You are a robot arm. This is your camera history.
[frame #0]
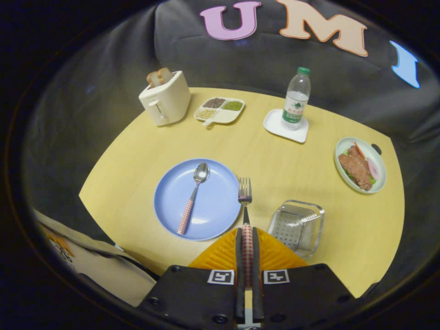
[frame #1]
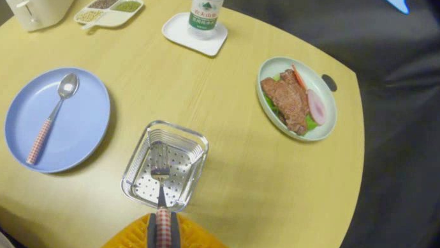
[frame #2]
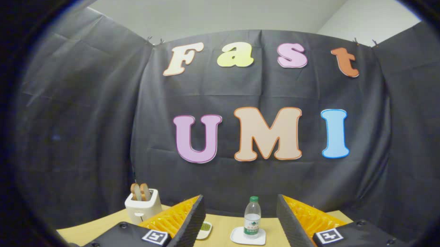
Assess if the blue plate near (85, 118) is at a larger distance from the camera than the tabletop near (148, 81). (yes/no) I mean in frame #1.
no
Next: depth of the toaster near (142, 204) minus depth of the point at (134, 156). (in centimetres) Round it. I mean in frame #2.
-53 cm
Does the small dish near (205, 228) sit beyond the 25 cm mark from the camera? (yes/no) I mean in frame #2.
yes
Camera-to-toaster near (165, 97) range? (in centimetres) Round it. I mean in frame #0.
41 cm
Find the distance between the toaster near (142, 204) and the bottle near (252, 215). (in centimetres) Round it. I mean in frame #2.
41 cm
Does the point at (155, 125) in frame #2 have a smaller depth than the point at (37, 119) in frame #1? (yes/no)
no
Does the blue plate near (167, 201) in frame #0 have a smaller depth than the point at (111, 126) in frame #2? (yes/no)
yes
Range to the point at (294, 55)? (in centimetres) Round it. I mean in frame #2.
85 cm
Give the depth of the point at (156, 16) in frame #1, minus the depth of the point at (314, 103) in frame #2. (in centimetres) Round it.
-29 cm
